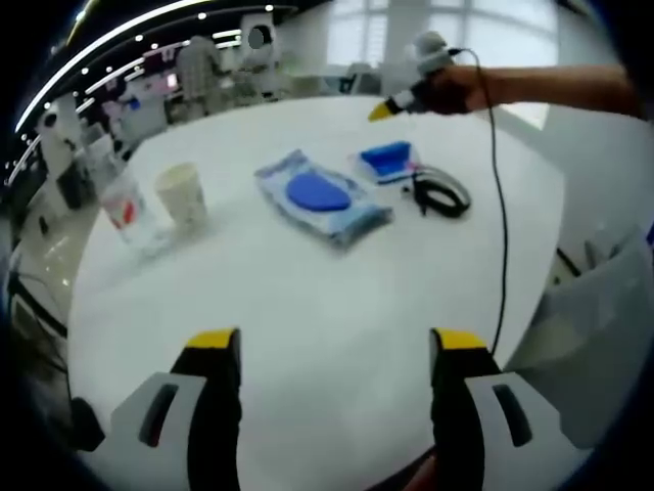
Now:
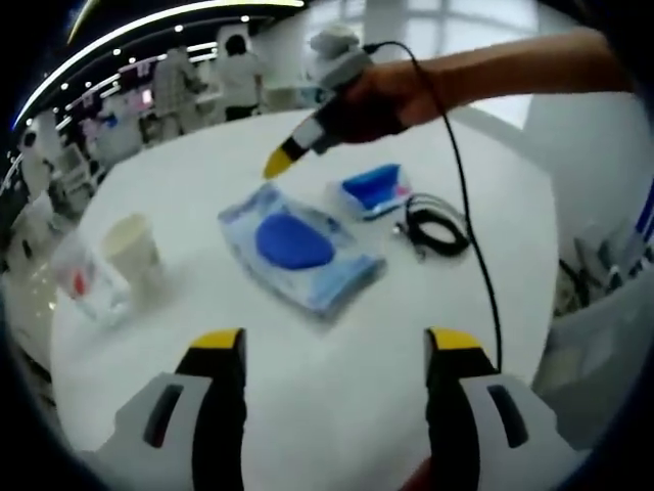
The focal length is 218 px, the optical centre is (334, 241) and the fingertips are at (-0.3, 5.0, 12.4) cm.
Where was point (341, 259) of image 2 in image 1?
[357, 206]
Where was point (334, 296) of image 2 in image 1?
[349, 226]
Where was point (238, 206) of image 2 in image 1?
[272, 166]
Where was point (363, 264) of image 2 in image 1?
[374, 209]
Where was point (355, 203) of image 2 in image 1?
[370, 169]
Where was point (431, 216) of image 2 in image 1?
[436, 186]
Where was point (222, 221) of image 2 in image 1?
[257, 177]
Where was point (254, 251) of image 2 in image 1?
[285, 197]
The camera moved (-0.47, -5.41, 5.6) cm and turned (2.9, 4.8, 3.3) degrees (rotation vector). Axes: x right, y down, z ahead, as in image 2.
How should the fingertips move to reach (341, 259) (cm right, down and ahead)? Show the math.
Same point in image 1: (357, 206)
Lens distortion: small
Corrected for the turn = (357, 206) rotated by (-2.9, -4.8, -3.3) degrees = (337, 217)
Shift in y = 217 - 259 = -42 px
Pixels from centre = 217 - 241 = -24 px
Depth = (focal length × move down - pixels from centre × move ahead) / shift = (218 × (-5.41) - (-24) × 5.6) / (-42) = (-1179.38 - (-134.4)) / (-42) = -1044.98 / (-42) = 24.9 cm
Right of the camera = (x - centre x) × depth / focal length = (341 - 334) × 24.9 / 218 = 0.8 cm
Down from the camera = (y - centre y) × depth / focal length = (259 - 241) × 24.9 / 218 = 2.1 cm
Offset = (right, down, depth) - fingertips = (0.8, 2.1, 24.9) - (-0.3, 5.0, 12.4) = (1.1, -2.9, 12.5) cm
If I closed now, would that point be between the fingertips? no
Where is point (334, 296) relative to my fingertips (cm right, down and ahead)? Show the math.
Same point in image 1: (349, 226)
Lens distortion: small
Corrected for the turn = (349, 226) rotated by (-2.9, -4.8, -3.3) degrees = (330, 237)
Shift in y = 237 - 296 = -59 px
Pixels from centre = 237 - 241 = -4 px
Depth = (focal length × move down - pixels from centre × move ahead) / shift = (218 × (-5.41) - (-4) × 5.6) / (-59) = (-1179.38 - (-22.4)) / (-59) = -1156.98 / (-59) = 19.6 cm
Right of the camera = (x - centre x) × depth / focal length = (334 - 334) × 19.6 / 218 = 0.0 cm
Down from the camera = (y - centre y) × depth / focal length = (296 - 241) × 19.6 / 218 = 4.9 cm
Offset = (right, down, depth) - fingertips = (0.0, 4.9, 19.6) - (-0.3, 5.0, 12.4) = (0.3, -0.1, 7.2) cm
If I closed now, would that point be between the fingertips? no
